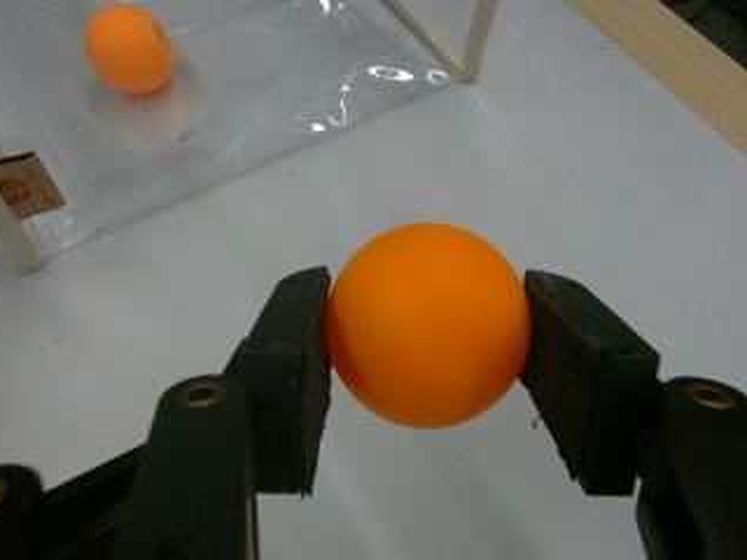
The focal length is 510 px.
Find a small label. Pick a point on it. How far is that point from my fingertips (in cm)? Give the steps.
Where the fingertips would meet: at (424, 309), depth ≈ 11.2 cm
Small label: at (22, 180), depth ≈ 18.3 cm
Forward = object depth - fingertip depth = 18.3 - 11.2 = 7.1 cm
Right of the fingertips ≈ -14.1 cm
Down from the fingertips ≈ -4.2 cm
Straight-line distance = sqrt(forward^2 + right^2 + down^2) = sqrt(7.1^2 + (-14.1)^2 + (-4.2)^2) = 16.3 cm
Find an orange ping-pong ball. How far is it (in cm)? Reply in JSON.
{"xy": [124, 40], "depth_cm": 23.8}
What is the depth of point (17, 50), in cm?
27.1
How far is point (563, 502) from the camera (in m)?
0.20
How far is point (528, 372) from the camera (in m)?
0.10
